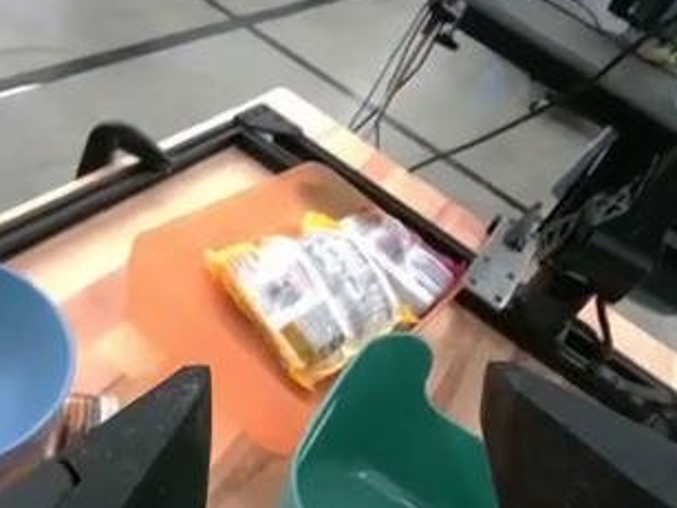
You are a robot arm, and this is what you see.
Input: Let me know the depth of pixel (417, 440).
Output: About 19.4 inches.
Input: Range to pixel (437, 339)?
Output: About 26.6 inches.
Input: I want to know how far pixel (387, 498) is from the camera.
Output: About 19.8 inches.
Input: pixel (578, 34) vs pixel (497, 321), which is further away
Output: Pixel (578, 34).
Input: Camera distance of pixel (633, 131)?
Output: About 41.4 inches.
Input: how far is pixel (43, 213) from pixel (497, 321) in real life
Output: About 17.2 inches.
